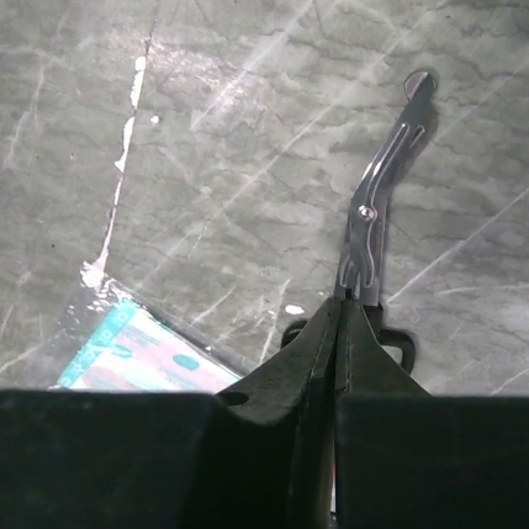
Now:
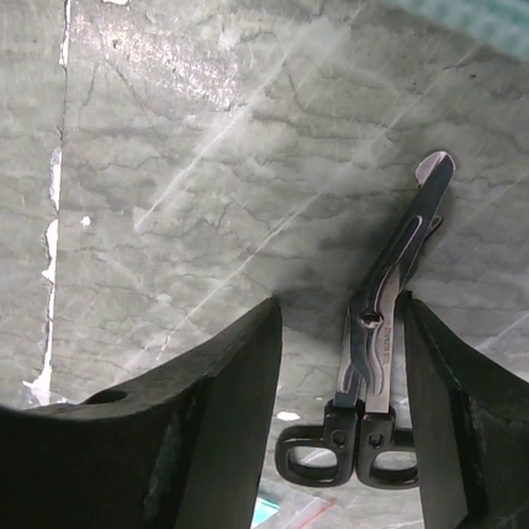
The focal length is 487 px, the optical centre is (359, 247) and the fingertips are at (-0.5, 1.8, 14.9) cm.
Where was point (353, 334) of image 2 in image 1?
[352, 228]
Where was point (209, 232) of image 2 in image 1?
[247, 133]
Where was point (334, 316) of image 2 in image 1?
[338, 213]
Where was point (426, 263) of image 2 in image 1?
[411, 169]
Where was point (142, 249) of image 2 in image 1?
[194, 146]
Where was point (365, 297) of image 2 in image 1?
[363, 193]
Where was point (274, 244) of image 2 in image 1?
[295, 147]
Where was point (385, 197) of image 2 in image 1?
[381, 111]
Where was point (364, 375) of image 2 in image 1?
[359, 268]
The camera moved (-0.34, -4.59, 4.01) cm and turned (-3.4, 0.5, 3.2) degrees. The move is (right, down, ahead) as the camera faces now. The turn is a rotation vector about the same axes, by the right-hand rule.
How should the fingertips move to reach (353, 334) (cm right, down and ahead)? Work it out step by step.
Same point in image 1: (352, 228)
Lens distortion: small
With the camera's turn undone = (352, 228) rotated by (3.4, -0.5, -3.2) degrees = (346, 200)
Parallax in y = 200 - 334 = -134 px
Pixels from centre = 200 - 247 = -47 px
Depth = (focal length * move down - pixels from centre * move ahead) / parallax = (487 * (-4.59) - (-47) * 4.01) / (-134) = (-2235.33 - (-188.47)) / (-134) = -2046.86 / (-134) = 15.3 cm
Right of the camera = (x - centre x) * depth / focal length = (353 - 359) * 15.3 / 487 = -0.2 cm
Down from the camera = (y - centre y) * depth / focal length = (334 - 247) * 15.3 / 487 = 2.7 cm
From the fingertips = (right, down, depth) - fingertips = (-0.2, 2.7, 15.3) - (-0.5, 1.8, 14.9) = (0.3, 0.9, 0.4) cm
Would the fingertips close on that exact spot? yes
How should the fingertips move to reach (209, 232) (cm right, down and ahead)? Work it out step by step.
Same point in image 1: (247, 133)
Lens distortion: small
With the camera's turn undone = (247, 133) rotated by (3.4, -0.5, -3.2) degrees = (234, 109)
Parallax in y = 109 - 232 = -123 px
Pixels from centre = 109 - 247 = -138 px
Depth = (focal length * move down - pixels from centre * move ahead) / parallax = (487 * (-4.59) - (-138) * 4.01) / (-123) = (-2235.33 - (-553.38)) / (-123) = -1681.95 / (-123) = 13.7 cm
Right of the camera = (x - centre x) * depth / focal length = (209 - 359) * 13.7 / 487 = -4.2 cm
Down from the camera = (y - centre y) * depth / focal length = (232 - 247) * 13.7 / 487 = -0.4 cm
From the fingertips = (right, down, depth) - fingertips = (-4.2, -0.4, 13.7) - (-0.5, 1.8, 14.9) = (-3.7, -2.2, -1.2) cm
Would the fingertips close on that exact spot? no
